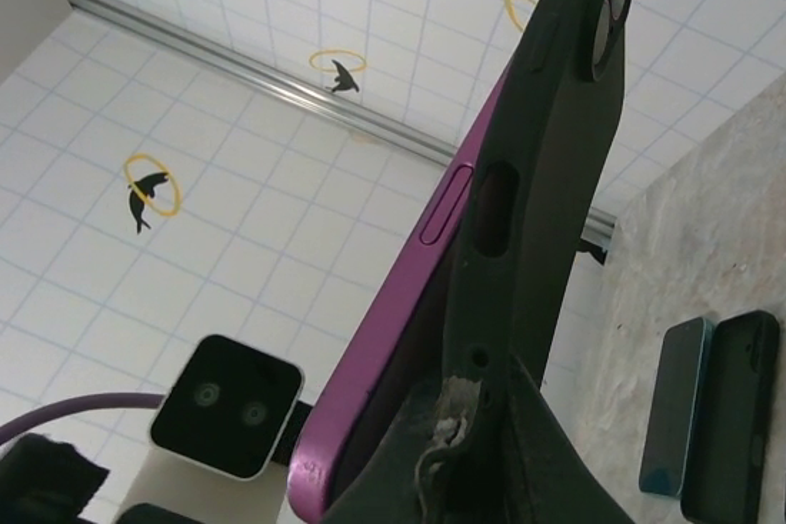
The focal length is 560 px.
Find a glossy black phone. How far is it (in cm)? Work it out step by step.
Location: (683, 349)
Opposite edges: (657, 493), (690, 320)
Size in the image = √((690 − 657)² + (493 − 320)²) = 176 px
Physical size ≈ 14.4 cm
Distance from the camera = focal length × physical size / size in the image = 560 × 14.4 / 176 = 45.8 cm
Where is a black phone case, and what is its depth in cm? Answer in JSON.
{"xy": [722, 484], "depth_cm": 37.4}
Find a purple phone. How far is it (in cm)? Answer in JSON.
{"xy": [395, 346], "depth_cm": 8.6}
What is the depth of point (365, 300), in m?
0.813
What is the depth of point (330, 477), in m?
0.078
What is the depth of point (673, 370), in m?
0.488
